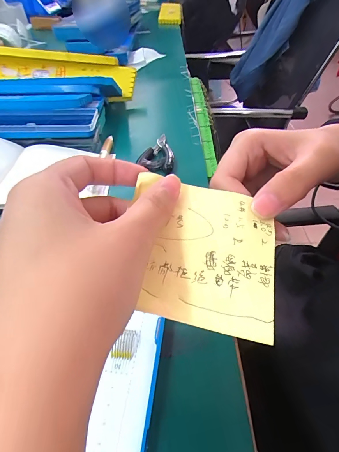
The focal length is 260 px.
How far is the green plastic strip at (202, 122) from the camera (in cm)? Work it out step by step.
Edges: (196, 78), (213, 173)
Actual span ~ 16.7 cm
Span in the image = sqrt((213 - 196)**2 + (173 - 78)**2) = 97 px
Distance = focal length * actual span / span in the image = 260 * 16.7 / 97 = 44.8 cm
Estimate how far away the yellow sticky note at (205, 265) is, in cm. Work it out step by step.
Edges: (137, 300), (273, 337)
Actual span ~ 7.1 cm
Span in the image = sqrt((273 - 137)**2 + (337 - 300)**2) = 141 px
Distance = focal length * actual span / span in the image = 260 * 7.1 / 141 = 13.1 cm
